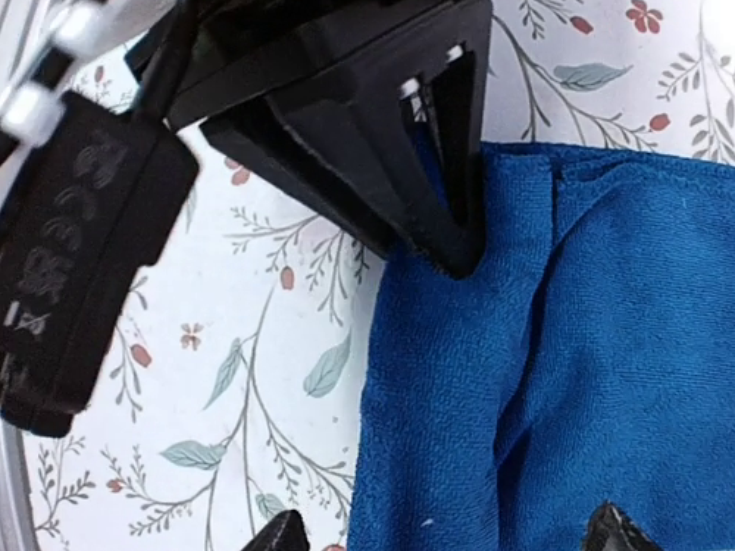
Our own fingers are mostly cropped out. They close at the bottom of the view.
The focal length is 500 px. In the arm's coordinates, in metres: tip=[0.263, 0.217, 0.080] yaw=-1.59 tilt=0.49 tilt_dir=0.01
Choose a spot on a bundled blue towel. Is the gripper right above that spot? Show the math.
Bundled blue towel: at (662, 346)
Spot straight below the gripper: (448, 476)
Gap right in the picture ~ 0.072 m
Gap up in the picture ~ 0.031 m
Picture right, in the arm's axes = (cos(yaw), sin(yaw)) = (cos(-1.59), sin(-1.59)) = (-0.019, -1.000)
Picture up, in the arm's axes = (-sin(yaw), cos(yaw)) = (1.000, -0.019)
Move = gap right * picture right + gap up * picture up = 0.072 * (-0.019, -1.000) + 0.031 * (1.000, -0.019) = (0.030, -0.073) m
Goal = tip + move = (0.263, 0.217) + (0.030, -0.073) = (0.293, 0.144) m
Length of the move = sqrt(0.030**2 + (-0.073)**2) = 0.079 m
Lined up (within 0.02 m)? 0.079 >= 0.02, so no
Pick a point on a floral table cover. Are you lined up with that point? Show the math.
Floral table cover: at (734, 46)
Spot straight below the gripper: (448, 476)
Gap right in the picture ~ 0.127 m
Gap up in the picture ~ 0.153 m
Picture right, in the arm's axes = (cos(yaw), sin(yaw)) = (cos(-1.59), sin(-1.59)) = (-0.019, -1.000)
Picture up, in the arm's axes = (-sin(yaw), cos(yaw)) = (1.000, -0.019)
Move = gap right * picture right + gap up * picture up = 0.127 * (-0.019, -1.000) + 0.153 * (1.000, -0.019) = (0.151, -0.130) m
Goal = tip + move = (0.263, 0.217) + (0.151, -0.130) = (0.414, 0.087) m
Length of the move = sqrt(0.151**2 + (-0.130)**2) = 0.199 m
Lined up (within 0.02 m)? 0.199 >= 0.02, so no
